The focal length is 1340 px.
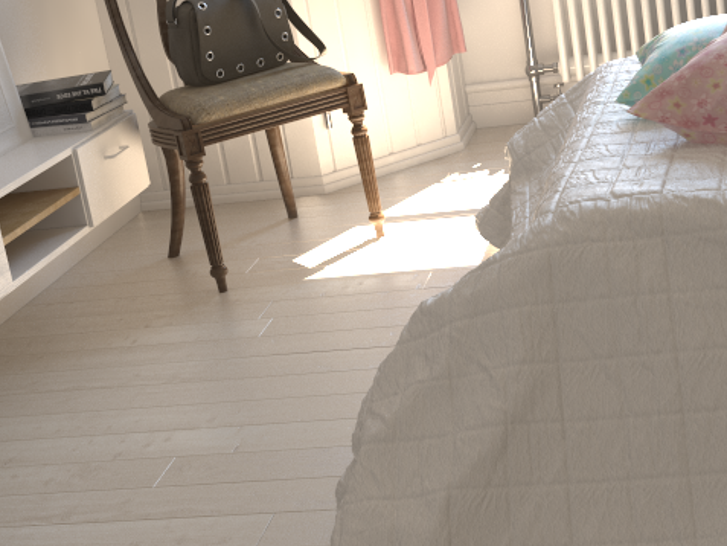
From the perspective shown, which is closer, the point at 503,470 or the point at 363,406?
the point at 503,470

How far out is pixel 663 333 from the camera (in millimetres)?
1809

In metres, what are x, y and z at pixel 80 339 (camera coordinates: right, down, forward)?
(-0.66, 0.15, 3.27)

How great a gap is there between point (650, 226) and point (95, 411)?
4.62 ft

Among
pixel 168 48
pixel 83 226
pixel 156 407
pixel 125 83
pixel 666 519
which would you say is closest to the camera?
pixel 666 519

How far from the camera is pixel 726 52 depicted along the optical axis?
6.90 ft

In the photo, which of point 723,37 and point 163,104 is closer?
point 723,37

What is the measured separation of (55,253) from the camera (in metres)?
3.10

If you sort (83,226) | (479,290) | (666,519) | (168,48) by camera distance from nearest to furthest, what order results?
(666,519) < (479,290) < (83,226) < (168,48)

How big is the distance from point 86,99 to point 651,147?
5.47ft

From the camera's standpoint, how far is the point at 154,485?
247 cm

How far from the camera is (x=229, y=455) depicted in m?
2.53

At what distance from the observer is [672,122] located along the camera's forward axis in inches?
83.4

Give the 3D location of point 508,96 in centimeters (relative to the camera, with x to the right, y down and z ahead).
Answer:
(50, -61, 457)

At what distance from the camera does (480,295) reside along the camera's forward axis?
6.21 feet

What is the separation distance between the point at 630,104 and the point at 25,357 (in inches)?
63.1

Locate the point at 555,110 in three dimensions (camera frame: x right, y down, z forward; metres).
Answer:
(0.42, -0.36, 2.93)

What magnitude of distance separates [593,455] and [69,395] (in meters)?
1.46

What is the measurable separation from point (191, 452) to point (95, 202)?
923mm

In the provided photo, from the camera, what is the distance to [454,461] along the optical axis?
182cm

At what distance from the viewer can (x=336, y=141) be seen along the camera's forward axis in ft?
13.6

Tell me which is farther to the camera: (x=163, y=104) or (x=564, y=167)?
(x=163, y=104)

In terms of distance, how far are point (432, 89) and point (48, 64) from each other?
1.20 meters
